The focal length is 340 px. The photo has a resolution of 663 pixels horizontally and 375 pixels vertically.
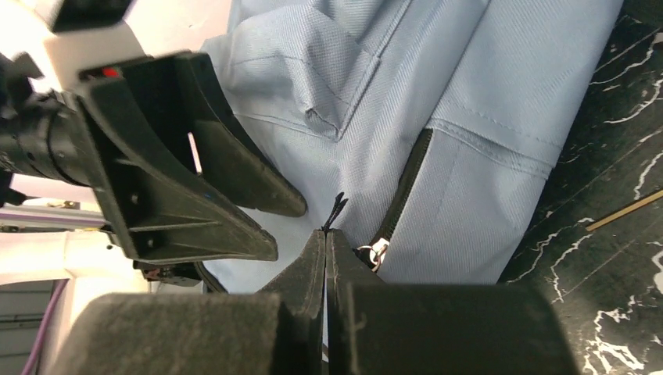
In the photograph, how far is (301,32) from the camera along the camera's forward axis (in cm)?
15.9

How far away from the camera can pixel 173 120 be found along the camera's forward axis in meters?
0.196

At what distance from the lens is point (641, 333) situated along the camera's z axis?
6.88 inches

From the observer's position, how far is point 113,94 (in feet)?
0.503

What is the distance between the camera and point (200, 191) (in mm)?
172

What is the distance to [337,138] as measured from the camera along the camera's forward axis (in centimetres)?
17.0

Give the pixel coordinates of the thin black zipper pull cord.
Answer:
(338, 209)

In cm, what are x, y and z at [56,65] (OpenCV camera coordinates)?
(-12.6, -5.7, 15.3)

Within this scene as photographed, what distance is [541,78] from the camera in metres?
0.143

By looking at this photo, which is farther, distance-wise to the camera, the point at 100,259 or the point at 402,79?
the point at 100,259

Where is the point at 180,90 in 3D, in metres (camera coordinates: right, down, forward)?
(-0.090, -0.060, 0.201)

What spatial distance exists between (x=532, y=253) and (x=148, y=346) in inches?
9.56

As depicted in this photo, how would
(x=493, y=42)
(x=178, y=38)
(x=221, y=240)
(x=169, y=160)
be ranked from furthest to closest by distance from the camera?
(x=178, y=38) > (x=221, y=240) > (x=169, y=160) > (x=493, y=42)

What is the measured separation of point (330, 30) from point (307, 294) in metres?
0.129

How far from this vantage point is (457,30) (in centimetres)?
14.5

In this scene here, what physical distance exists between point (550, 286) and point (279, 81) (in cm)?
20.1

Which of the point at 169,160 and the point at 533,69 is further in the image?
the point at 169,160

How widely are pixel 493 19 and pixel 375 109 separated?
0.061m
